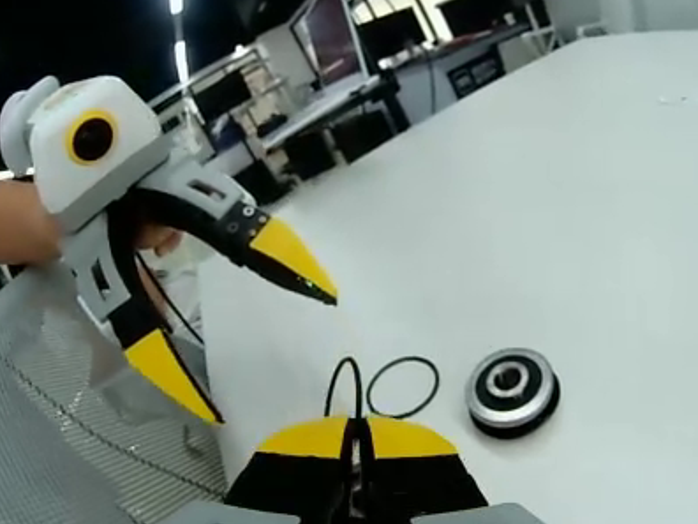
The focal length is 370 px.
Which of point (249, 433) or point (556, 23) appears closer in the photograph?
point (249, 433)

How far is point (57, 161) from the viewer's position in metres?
0.13

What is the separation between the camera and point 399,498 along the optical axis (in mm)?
65

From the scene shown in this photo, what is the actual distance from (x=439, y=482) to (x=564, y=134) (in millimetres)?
416

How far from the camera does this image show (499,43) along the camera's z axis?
1.81 m

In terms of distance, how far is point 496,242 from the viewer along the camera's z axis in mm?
271

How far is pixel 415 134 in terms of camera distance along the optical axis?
616 millimetres

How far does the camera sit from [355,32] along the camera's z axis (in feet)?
2.00

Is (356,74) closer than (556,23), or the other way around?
(356,74)

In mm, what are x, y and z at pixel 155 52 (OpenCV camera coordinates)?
(-2323, -2427, 3467)

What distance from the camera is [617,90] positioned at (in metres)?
0.39

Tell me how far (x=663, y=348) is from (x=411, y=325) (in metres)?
0.16

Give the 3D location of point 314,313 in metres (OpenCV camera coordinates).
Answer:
(-0.029, 0.043, 0.312)

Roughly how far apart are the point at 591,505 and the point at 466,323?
0.451ft

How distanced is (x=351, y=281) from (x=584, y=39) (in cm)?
101.0

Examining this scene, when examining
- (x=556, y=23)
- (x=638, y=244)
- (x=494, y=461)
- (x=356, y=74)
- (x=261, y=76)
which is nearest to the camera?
(x=494, y=461)

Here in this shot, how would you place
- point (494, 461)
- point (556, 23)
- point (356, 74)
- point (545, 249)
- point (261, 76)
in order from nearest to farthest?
point (494, 461)
point (545, 249)
point (356, 74)
point (556, 23)
point (261, 76)

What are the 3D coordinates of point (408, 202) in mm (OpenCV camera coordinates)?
(65, -66, 404)

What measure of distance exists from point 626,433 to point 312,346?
0.712ft

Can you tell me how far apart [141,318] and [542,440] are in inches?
7.37

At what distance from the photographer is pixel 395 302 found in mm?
273

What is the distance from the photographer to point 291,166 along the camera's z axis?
11.622ft

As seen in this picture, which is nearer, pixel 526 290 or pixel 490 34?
pixel 526 290
